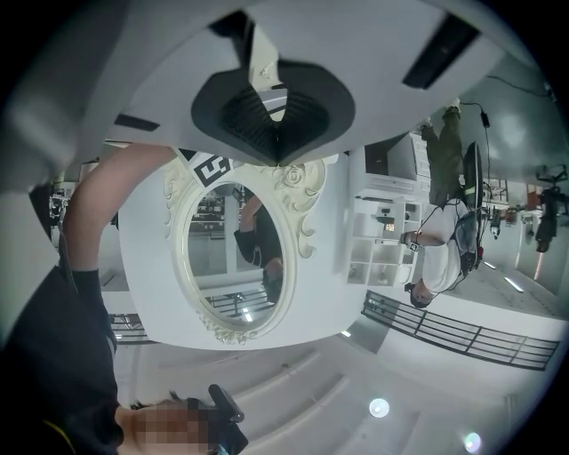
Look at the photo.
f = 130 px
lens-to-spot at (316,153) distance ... 8 cm.
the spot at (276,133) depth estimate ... 10 cm.
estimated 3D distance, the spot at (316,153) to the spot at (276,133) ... 4 cm.
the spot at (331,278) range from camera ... 178 cm.
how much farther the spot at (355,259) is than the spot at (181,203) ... 114 cm.
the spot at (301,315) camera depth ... 158 cm.
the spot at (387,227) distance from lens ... 172 cm.
